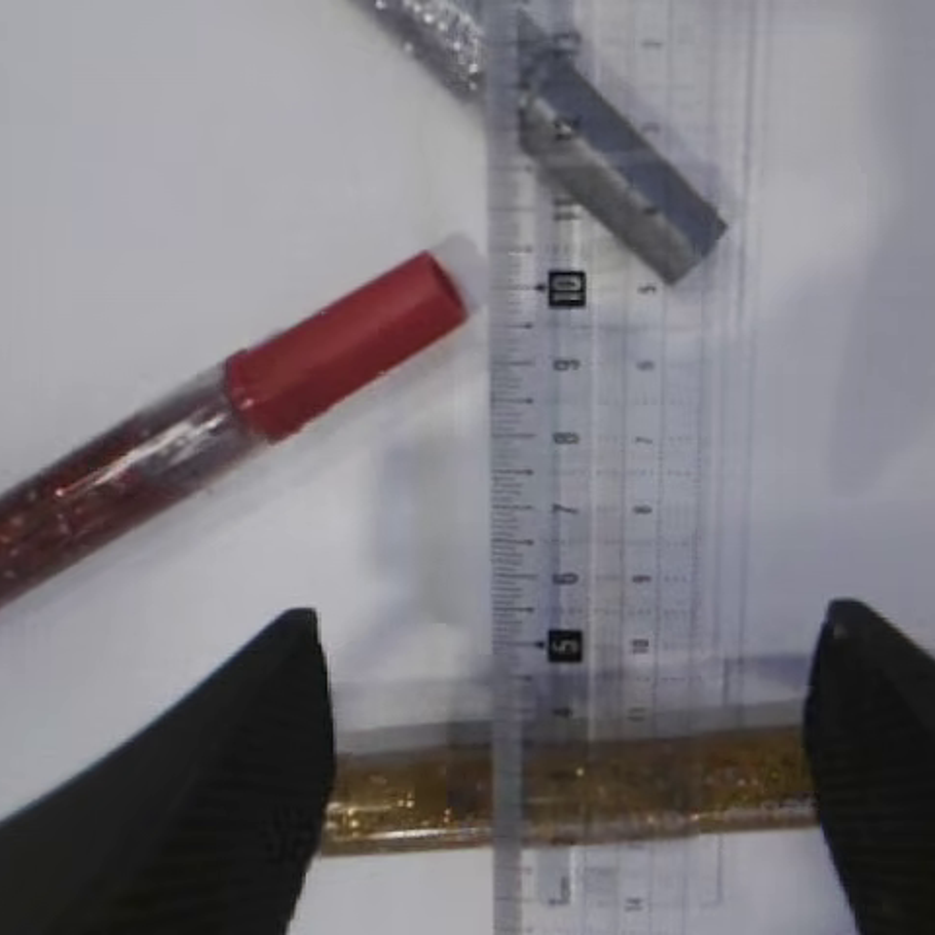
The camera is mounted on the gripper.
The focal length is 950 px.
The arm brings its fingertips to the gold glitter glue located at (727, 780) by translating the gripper 2 cm right, 3 cm down and 1 cm forward.
